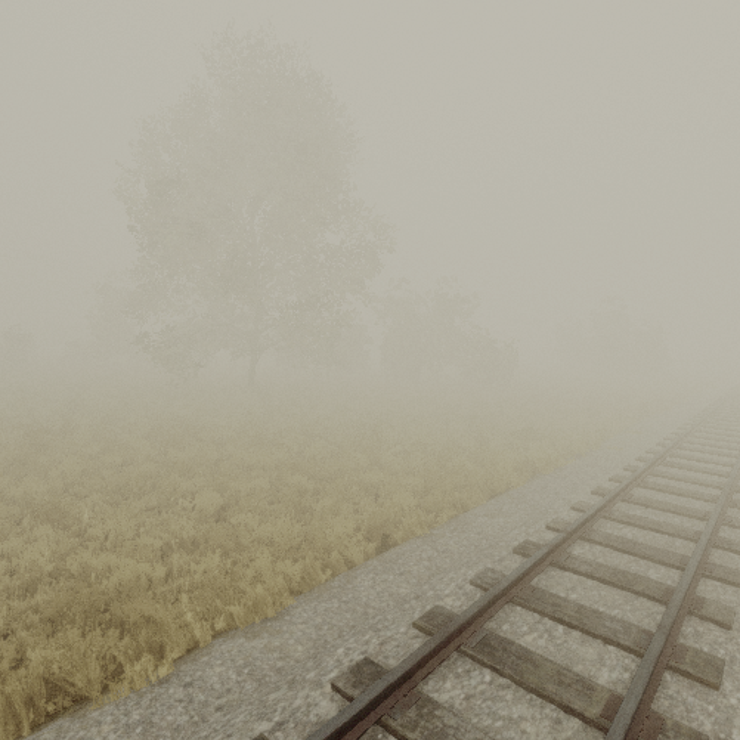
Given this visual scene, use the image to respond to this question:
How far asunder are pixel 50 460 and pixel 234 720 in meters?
9.48

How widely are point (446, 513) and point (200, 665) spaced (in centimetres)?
507

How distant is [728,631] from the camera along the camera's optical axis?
18.1 feet

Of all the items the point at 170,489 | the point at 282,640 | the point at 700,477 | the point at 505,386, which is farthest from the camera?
the point at 505,386

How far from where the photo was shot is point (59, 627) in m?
5.45

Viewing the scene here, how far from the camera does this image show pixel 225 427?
1537cm

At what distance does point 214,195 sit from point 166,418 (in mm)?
11043

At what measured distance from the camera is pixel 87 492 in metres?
9.69

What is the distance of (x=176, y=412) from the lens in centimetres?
1788

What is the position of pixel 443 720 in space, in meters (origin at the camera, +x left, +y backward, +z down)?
(-0.58, -4.03, 2.78)

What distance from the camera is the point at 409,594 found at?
6153 mm

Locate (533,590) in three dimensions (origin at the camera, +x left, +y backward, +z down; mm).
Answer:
(-1982, -6050, 2652)

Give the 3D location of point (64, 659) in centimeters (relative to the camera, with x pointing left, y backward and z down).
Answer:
(309, -490, 290)

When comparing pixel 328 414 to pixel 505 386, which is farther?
pixel 505 386

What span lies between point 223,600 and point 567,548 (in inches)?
195

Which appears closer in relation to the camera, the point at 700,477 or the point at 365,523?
the point at 365,523

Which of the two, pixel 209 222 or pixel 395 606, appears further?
pixel 209 222

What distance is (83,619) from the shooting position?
18.6 ft

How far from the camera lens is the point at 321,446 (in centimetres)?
1312

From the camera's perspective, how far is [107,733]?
397 centimetres

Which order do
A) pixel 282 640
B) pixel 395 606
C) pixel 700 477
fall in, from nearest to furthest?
pixel 282 640 < pixel 395 606 < pixel 700 477

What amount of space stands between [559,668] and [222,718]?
305 cm

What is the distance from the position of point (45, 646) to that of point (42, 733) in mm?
1557
